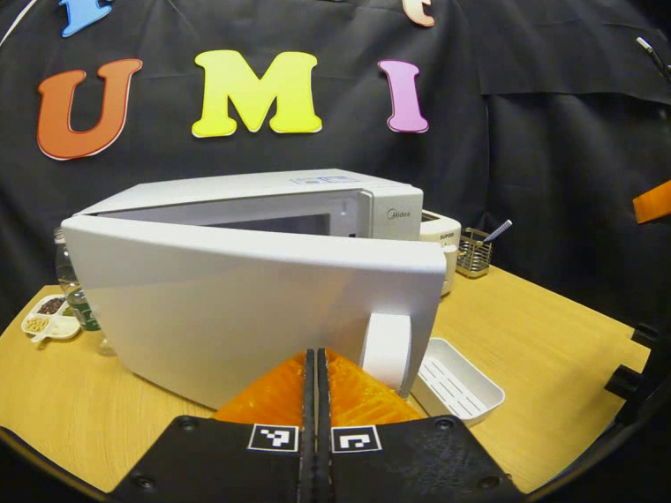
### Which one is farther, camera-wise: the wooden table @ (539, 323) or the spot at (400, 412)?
The wooden table @ (539, 323) lies farther out.

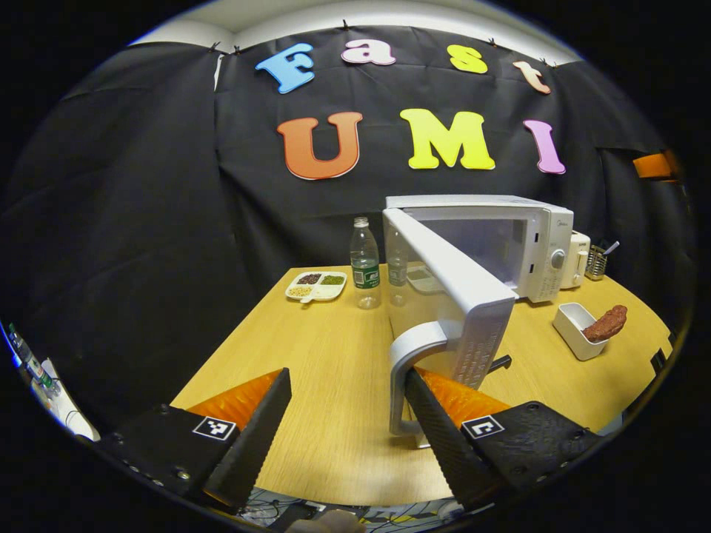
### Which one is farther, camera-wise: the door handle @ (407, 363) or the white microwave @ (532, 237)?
The white microwave lies farther out.

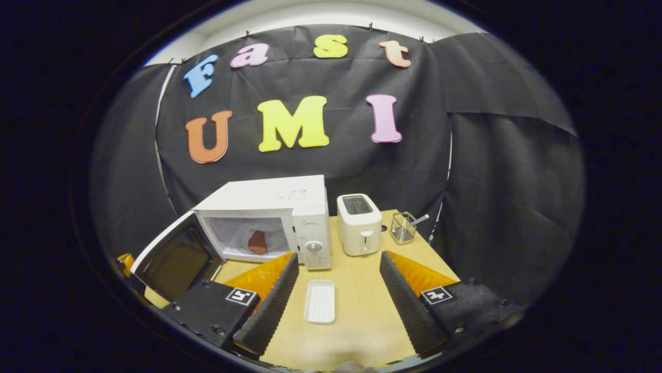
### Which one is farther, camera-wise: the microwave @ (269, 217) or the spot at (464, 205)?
The spot at (464, 205) lies farther out.

